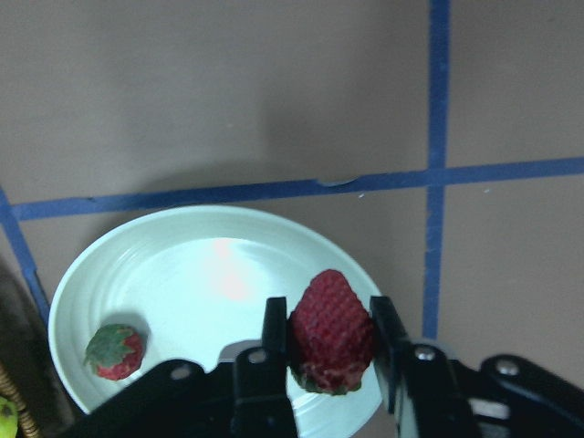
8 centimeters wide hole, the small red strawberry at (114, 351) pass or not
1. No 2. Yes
2.
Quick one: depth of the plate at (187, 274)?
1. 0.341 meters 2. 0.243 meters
2.
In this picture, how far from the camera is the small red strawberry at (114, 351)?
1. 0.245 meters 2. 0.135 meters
1.
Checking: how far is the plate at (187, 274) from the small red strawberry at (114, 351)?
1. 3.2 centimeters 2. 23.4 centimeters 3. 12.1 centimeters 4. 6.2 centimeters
4.
